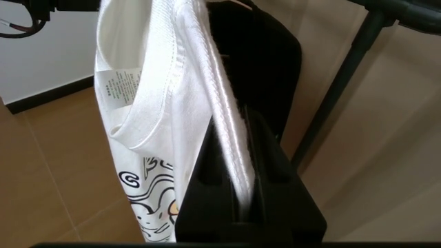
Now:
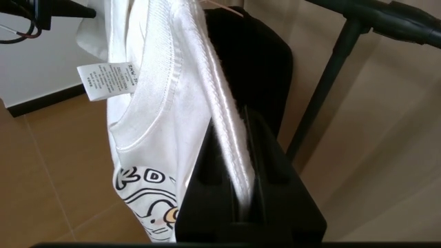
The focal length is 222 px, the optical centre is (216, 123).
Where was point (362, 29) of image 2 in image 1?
[386, 22]
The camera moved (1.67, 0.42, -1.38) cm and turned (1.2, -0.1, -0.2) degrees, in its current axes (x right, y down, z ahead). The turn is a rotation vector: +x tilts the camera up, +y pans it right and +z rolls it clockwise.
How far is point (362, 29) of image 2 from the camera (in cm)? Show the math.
Same point in image 1: (386, 22)
Lens distortion: small
Corrected for the turn = (386, 22) rotated by (-1.2, 0.1, 0.2) degrees = (385, 28)
Disparity in x = 385 − 362 = 23 px
Pixels from centre = 385 − 216 = 169 px
Depth = (focal length × move right − pixels from centre × move ahead) / disparity = (222 × 1.67 − 169 × (-1.38)) / 23 = (370.74 − (-233.22)) / 23 = 603.96 / 23 = 26.3 cm
